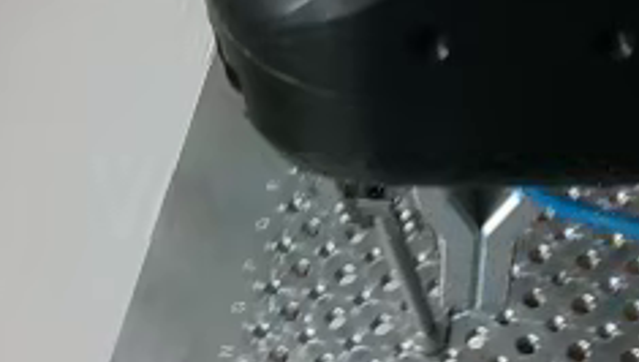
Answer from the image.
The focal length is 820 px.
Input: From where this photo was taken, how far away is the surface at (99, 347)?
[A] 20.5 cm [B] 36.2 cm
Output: B
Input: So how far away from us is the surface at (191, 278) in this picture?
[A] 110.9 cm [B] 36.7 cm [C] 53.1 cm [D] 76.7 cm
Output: B
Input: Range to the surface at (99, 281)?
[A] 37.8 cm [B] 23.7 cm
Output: A
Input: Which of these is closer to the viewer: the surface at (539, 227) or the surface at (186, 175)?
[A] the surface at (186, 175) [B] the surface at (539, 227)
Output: B
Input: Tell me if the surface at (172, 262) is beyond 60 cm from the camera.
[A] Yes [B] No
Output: B
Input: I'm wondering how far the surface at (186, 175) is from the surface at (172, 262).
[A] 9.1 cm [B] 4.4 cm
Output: B
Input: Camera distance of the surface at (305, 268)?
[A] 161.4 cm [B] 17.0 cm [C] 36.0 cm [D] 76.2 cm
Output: C
